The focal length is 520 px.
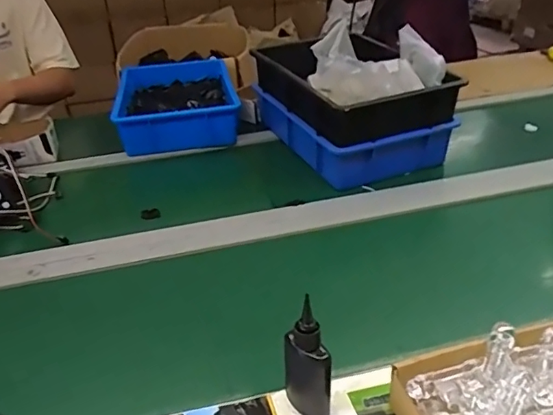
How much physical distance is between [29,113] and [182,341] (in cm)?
96.1

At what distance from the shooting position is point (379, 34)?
72.67 inches

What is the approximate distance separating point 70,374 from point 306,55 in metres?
0.81

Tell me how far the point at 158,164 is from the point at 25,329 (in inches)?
18.20

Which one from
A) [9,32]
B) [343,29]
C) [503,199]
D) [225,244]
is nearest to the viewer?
[225,244]

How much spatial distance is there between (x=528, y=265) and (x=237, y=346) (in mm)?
536

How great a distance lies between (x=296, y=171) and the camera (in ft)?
3.81

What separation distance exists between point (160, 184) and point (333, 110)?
1.502ft

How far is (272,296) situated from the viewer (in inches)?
36.44

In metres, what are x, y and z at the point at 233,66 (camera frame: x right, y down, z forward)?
(-0.121, -0.390, 1.456)

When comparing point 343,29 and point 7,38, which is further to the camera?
point 7,38

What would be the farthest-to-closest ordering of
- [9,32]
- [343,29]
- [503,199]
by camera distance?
[9,32], [343,29], [503,199]

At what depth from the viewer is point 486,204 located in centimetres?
90.9

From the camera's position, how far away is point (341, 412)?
0.53 metres

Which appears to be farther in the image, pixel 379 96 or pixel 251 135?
pixel 251 135

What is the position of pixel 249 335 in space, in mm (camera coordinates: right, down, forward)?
(-51, 237, 949)

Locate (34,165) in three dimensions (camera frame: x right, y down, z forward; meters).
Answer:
(-0.523, -0.090, 1.105)

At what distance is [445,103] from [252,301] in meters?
0.50

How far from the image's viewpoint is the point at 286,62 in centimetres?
116.2

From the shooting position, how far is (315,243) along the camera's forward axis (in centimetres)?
88.8

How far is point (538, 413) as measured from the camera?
488 mm

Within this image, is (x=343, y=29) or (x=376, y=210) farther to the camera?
(x=343, y=29)

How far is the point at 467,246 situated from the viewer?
0.92m
